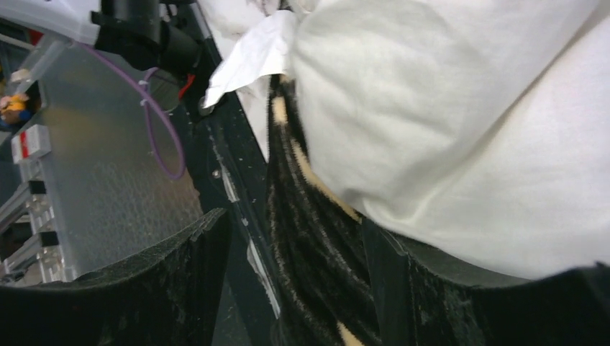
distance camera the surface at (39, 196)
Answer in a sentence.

The surface at (39, 196) has a depth from the camera of 65.5 centimetres.

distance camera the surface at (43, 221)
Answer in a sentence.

The surface at (43, 221) has a depth from the camera of 64.4 centimetres.

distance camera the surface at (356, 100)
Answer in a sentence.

The surface at (356, 100) has a depth from the camera of 11.2 centimetres.

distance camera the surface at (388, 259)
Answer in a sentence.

The surface at (388, 259) has a depth from the camera of 10.0 centimetres.

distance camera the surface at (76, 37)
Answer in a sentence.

The surface at (76, 37) has a depth from the camera of 33.9 centimetres.

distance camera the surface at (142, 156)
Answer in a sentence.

The surface at (142, 156) has a depth from the camera of 52.1 centimetres.

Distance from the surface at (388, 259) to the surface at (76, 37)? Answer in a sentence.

The surface at (76, 37) and the surface at (388, 259) sit about 40.9 centimetres from each other.

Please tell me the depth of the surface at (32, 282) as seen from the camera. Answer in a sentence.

Measured from the camera, the surface at (32, 282) is 64.2 centimetres away.

